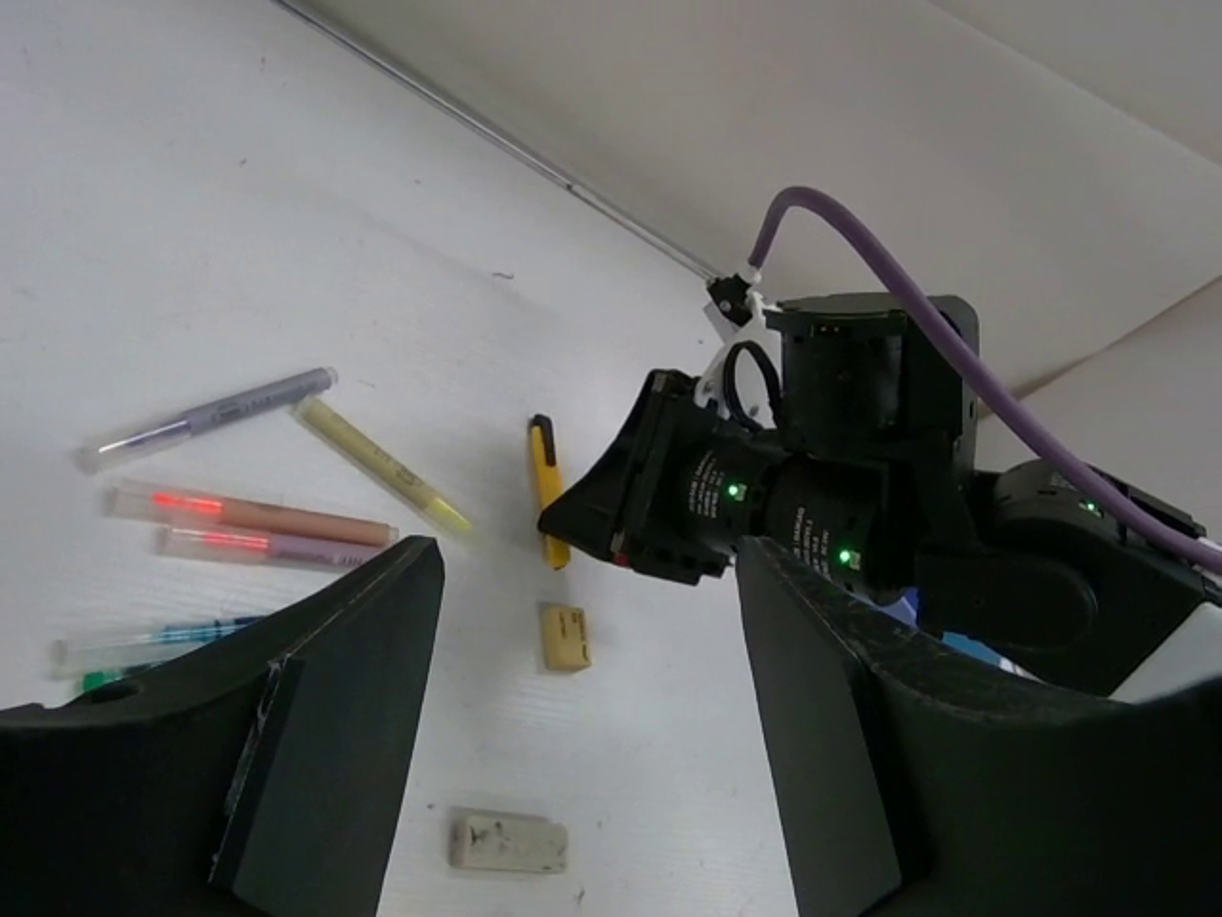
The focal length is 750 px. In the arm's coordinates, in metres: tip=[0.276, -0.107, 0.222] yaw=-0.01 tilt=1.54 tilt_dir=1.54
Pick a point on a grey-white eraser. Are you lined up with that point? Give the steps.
Grey-white eraser: pixel (489, 839)
Where the gripper would land, going straight down: (249, 777)
Error right in the image ≈ 0.103 m
Error up in the image ≈ -0.010 m
Image right, in the arm's axes = (cos(yaw), sin(yaw)) = (cos(-0.01), sin(-0.01)) = (1.000, -0.010)
Image up, in the arm's axes = (-sin(yaw), cos(yaw)) = (0.010, 1.000)
Move = error right * image right + error up * image up = 0.103 * (1.000, -0.010) + (-0.010) * (0.010, 1.000) = (0.103, -0.011) m
Target = tip + move = (0.276, -0.107) + (0.103, -0.011) = (0.379, -0.118) m
Length of the move = sqrt(0.103^2 + (-0.011)^2) = 0.104 m
Lined up (within 0.02 m)? 0.104 >= 0.02, so no
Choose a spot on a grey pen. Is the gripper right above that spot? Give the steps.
Grey pen: pixel (107, 449)
Where the gripper would land, going straight down: (249, 777)
Error right in the image ≈ -0.090 m
Error up in the image ≈ 0.112 m
Image right, in the arm's axes = (cos(yaw), sin(yaw)) = (cos(-0.01), sin(-0.01)) = (1.000, -0.010)
Image up, in the arm's axes = (-sin(yaw), cos(yaw)) = (0.010, 1.000)
Move = error right * image right + error up * image up = -0.090 * (1.000, -0.010) + 0.112 * (0.010, 1.000) = (-0.089, 0.113) m
Target = tip + move = (0.276, -0.107) + (-0.089, 0.113) = (0.187, 0.006) m
Length of the move = sqrt((-0.089)^2 + 0.113^2) = 0.144 m
Lined up (within 0.02 m)? 0.144 >= 0.02, so no
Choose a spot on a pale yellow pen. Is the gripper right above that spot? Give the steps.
Pale yellow pen: pixel (316, 415)
Where the gripper would land, going straight down: (249, 777)
Error right in the image ≈ -0.019 m, ignoring height (the point only appears right of the landing spot because of the viewpoint)
Error up in the image ≈ 0.166 m
Image right, in the arm's axes = (cos(yaw), sin(yaw)) = (cos(-0.01), sin(-0.01)) = (1.000, -0.010)
Image up, in the arm's axes = (-sin(yaw), cos(yaw)) = (0.010, 1.000)
Move = error right * image right + error up * image up = -0.019 * (1.000, -0.010) + 0.166 * (0.010, 1.000) = (-0.017, 0.166) m
Target = tip + move = (0.276, -0.107) + (-0.017, 0.166) = (0.259, 0.059) m
Length of the move = sqrt((-0.017)^2 + 0.166^2) = 0.167 m
Lined up (within 0.02 m)? 0.167 >= 0.02, so no
